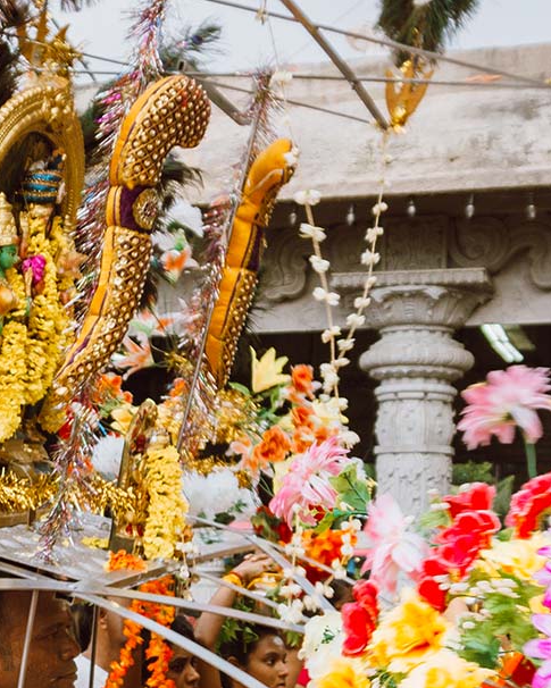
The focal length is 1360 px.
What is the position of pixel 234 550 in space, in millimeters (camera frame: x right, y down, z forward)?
(-87, 443, 2893)

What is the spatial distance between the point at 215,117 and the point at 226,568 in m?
4.33

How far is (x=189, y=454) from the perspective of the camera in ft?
8.88

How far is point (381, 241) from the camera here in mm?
7025

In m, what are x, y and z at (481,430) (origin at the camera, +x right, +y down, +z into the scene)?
(0.43, 0.18, 2.86)

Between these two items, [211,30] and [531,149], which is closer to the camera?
[211,30]

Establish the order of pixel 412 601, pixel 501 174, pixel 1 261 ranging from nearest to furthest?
pixel 412 601
pixel 1 261
pixel 501 174

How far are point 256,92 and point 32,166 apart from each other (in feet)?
1.47

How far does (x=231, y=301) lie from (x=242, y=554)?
3.37 ft

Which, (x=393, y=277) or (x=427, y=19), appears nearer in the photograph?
(x=427, y=19)

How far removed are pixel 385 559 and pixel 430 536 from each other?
0.20m

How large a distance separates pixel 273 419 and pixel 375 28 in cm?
108

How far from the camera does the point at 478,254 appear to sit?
702 centimetres

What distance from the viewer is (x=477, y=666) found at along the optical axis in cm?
206

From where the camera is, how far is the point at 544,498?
233 cm

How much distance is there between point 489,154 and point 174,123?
476 centimetres

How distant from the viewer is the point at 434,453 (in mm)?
6695

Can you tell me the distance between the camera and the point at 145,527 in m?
2.58

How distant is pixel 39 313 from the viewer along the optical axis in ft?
8.50

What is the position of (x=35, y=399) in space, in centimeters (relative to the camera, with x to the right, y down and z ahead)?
(-46, 10, 257)

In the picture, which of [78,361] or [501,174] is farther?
[501,174]

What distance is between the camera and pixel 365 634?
222 centimetres

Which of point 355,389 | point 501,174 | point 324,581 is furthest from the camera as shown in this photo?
point 355,389
